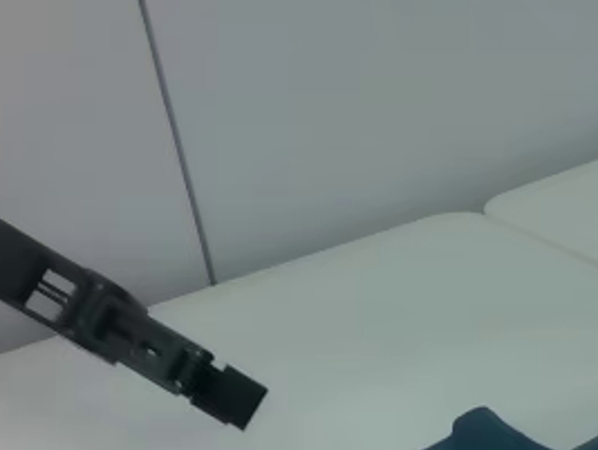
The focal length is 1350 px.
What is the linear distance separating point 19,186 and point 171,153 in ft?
0.302

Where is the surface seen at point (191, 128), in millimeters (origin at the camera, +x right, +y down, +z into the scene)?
(-66, -59, 856)

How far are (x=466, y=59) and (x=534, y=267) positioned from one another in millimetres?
183

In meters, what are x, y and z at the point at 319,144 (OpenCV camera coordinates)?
(0.013, -0.052, 0.891)

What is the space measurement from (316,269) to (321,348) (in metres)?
0.131

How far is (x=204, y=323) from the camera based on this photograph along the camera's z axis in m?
0.821

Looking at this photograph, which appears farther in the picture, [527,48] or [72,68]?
[527,48]

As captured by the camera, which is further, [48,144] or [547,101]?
[547,101]

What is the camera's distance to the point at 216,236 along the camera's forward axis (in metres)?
0.881

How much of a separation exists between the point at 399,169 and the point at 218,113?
133 mm

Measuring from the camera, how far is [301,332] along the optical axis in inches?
30.41

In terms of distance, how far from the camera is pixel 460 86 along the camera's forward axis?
91.5 cm

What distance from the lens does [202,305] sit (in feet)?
2.791

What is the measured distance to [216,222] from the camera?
2.882 feet

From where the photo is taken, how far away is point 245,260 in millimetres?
893

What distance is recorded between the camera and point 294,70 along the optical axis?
87.0cm

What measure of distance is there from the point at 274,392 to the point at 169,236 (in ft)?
0.640

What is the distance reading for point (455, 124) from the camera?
92.3 centimetres

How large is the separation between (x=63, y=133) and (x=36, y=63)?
0.141 ft

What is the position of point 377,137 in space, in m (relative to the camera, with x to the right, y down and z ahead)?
(0.052, -0.058, 0.904)
